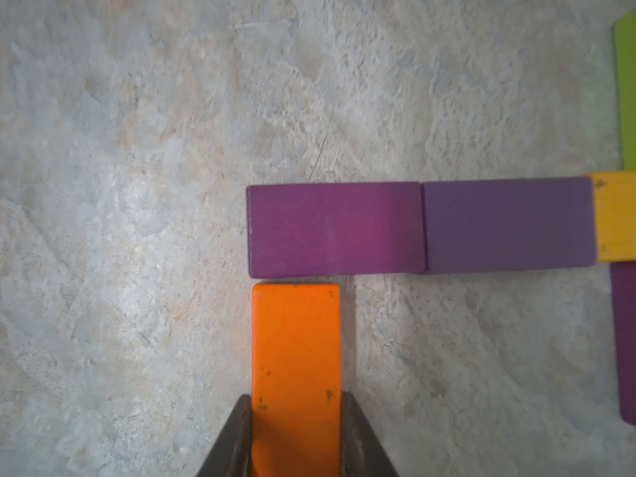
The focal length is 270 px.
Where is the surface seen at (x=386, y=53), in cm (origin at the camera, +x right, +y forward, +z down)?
(2.7, 11.7, -7.1)

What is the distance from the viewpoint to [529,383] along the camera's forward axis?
0.115m

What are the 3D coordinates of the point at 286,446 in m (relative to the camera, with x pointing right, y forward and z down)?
(-0.010, 0.080, 0.061)

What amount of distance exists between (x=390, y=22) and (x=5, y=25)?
0.155 m

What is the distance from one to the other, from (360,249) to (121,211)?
0.305 feet

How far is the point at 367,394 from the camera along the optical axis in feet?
0.347

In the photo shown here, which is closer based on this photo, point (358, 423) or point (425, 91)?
point (358, 423)

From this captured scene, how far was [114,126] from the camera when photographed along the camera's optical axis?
102 millimetres

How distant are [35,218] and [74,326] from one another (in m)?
0.042

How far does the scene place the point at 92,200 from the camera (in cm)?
9.8

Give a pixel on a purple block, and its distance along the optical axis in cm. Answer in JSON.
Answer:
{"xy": [335, 229], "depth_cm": 9.4}

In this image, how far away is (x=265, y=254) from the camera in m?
0.088

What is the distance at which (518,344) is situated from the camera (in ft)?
0.381

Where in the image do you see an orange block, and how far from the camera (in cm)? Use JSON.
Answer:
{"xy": [296, 351], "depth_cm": 8.4}

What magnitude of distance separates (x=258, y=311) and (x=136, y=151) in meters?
0.078

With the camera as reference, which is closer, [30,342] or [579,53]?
[30,342]

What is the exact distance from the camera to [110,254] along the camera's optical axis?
97mm

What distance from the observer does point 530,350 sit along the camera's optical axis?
117 millimetres
